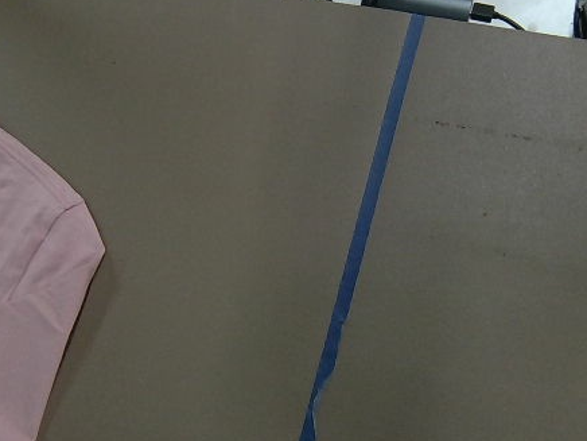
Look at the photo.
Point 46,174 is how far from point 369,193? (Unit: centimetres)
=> around 23.7 centimetres
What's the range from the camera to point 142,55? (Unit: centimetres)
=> around 47.8 centimetres
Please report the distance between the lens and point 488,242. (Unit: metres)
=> around 0.397 metres
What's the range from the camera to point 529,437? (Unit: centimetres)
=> around 36.5 centimetres
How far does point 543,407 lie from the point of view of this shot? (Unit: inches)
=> around 14.5 inches
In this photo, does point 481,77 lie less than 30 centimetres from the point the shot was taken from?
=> no
